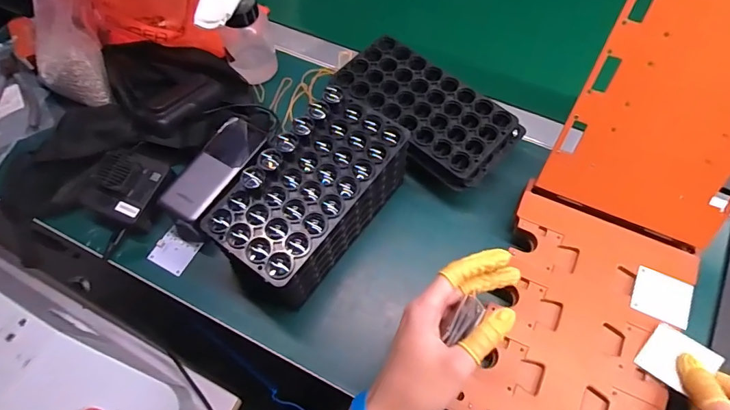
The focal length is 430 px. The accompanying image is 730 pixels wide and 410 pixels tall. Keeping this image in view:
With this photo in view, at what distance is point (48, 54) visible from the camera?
502 mm

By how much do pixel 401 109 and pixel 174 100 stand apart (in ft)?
0.876

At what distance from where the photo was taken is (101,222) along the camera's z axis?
0.456 meters

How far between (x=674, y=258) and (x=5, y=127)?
0.764 meters

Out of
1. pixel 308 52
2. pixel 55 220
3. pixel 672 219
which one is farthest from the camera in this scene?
pixel 308 52

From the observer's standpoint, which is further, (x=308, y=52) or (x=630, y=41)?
(x=308, y=52)

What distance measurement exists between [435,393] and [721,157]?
1.061 feet

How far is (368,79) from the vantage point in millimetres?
496

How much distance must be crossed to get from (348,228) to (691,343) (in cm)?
31.6

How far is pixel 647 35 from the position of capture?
0.379 m

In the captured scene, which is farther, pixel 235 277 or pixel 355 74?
pixel 355 74

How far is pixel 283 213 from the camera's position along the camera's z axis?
0.387 metres

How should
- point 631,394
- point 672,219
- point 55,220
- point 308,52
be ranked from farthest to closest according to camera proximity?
point 308,52 > point 55,220 > point 672,219 > point 631,394

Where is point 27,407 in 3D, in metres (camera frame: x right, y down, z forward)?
(-0.334, 0.200, 0.406)

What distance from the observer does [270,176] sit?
1.303 feet

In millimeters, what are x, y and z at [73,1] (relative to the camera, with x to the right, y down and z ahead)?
(-322, -224, 472)

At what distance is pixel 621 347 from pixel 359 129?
1.021ft

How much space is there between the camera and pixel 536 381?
0.371m

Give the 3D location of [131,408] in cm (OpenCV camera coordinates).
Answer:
(-26.3, 22.8, 46.6)

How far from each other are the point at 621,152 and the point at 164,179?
0.461 m

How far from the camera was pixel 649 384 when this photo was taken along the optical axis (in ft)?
1.202

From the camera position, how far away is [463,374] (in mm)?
310

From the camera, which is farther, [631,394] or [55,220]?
[55,220]
